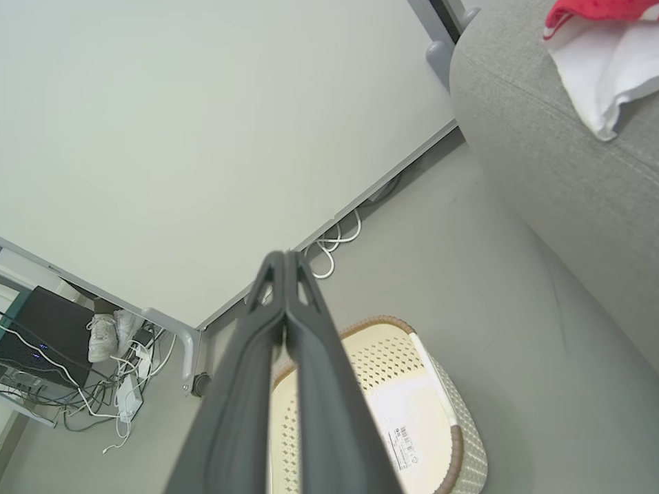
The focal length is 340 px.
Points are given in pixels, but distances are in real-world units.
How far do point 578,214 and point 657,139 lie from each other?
7.6 cm

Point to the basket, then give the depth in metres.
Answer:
[400, 384], 0.566 metres

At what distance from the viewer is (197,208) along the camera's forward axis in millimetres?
750

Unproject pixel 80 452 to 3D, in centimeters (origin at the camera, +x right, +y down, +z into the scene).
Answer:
(-102.1, 85.2, 123.8)

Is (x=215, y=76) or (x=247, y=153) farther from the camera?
(x=247, y=153)

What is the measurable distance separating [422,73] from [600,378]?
22.64 inches

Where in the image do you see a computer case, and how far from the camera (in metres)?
[42,337], 1.470 metres

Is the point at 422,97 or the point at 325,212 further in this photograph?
the point at 325,212

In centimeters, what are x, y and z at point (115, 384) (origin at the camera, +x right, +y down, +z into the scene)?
(-91.9, 59.6, 133.2)

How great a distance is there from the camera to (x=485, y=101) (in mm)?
347

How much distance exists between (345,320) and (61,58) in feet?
2.405

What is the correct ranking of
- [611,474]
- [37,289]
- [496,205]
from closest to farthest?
[611,474] → [496,205] → [37,289]

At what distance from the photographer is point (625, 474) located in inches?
14.49

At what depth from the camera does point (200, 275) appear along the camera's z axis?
0.871 meters

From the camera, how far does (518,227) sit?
2.001ft

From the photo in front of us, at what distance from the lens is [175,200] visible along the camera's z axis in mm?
725

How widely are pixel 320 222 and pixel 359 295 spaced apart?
0.683 ft

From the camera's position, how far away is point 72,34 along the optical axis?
499 millimetres

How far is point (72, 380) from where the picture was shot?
58.29 inches
